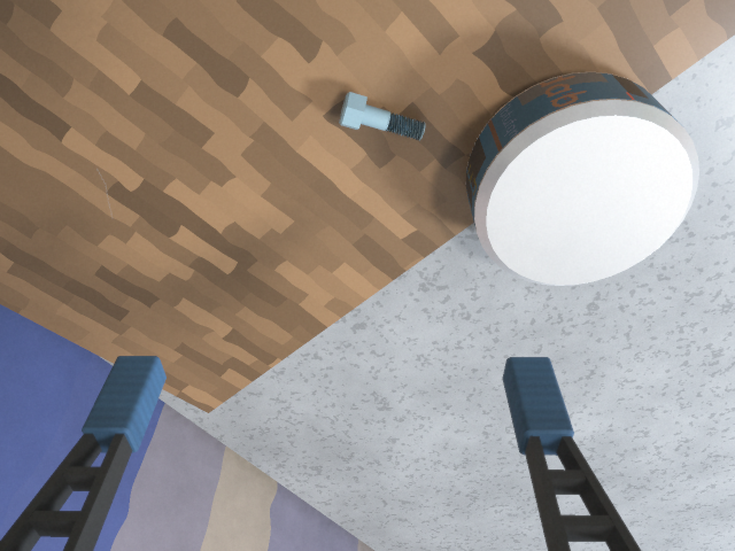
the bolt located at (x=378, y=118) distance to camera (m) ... 0.216
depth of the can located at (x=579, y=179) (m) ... 0.204
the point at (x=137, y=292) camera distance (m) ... 0.289
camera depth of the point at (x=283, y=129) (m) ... 0.230
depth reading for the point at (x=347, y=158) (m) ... 0.238
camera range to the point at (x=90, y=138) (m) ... 0.233
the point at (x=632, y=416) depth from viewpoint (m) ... 0.356
